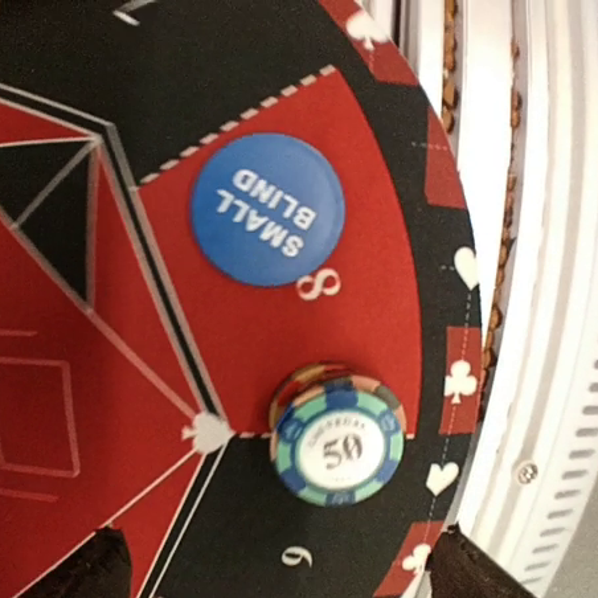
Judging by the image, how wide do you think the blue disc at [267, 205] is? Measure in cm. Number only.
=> 4.8
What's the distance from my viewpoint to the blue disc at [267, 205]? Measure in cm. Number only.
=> 13.4
